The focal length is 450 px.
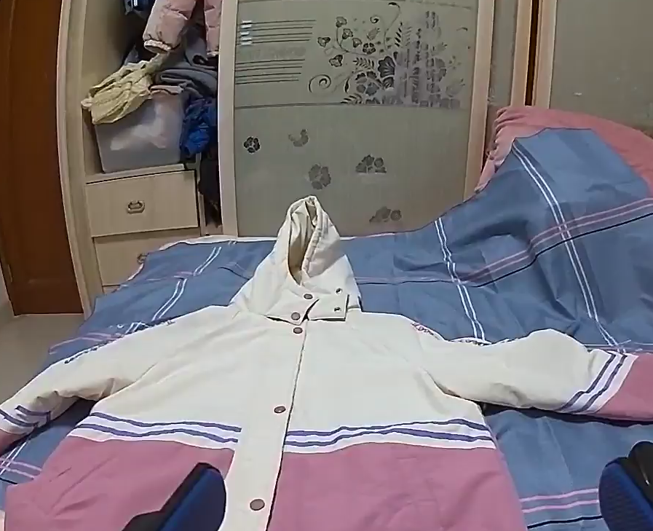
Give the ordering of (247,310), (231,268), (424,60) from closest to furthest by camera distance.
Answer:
(247,310) → (231,268) → (424,60)

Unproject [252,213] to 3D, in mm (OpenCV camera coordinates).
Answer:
(-236, -167, 1407)

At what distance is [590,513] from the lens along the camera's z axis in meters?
0.365

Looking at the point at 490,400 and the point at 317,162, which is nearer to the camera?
the point at 490,400

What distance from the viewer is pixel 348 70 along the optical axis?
1.264 metres

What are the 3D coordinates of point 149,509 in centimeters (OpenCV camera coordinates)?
(-18.4, 22.2, 36.2)

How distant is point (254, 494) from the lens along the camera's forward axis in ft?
1.320

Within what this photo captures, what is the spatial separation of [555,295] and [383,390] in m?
0.482

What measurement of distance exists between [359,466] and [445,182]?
1125 millimetres

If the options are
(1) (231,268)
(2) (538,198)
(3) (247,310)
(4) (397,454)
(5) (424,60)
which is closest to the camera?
(4) (397,454)

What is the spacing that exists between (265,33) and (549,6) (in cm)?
89.5

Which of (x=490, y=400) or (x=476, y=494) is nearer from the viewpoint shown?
(x=476, y=494)

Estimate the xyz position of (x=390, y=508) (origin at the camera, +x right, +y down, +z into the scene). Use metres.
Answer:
(0.055, 0.233, 0.381)

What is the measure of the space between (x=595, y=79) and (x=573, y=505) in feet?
4.705

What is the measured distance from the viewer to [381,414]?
0.517 meters

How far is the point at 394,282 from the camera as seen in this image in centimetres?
97.7

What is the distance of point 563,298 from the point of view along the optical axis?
2.684 feet

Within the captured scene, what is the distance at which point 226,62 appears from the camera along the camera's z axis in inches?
48.75

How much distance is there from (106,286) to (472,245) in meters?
1.297

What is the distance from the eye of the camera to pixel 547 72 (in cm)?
125.0

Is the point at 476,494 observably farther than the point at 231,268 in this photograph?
No

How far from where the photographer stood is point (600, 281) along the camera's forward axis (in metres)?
0.796

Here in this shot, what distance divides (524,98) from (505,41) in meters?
0.210
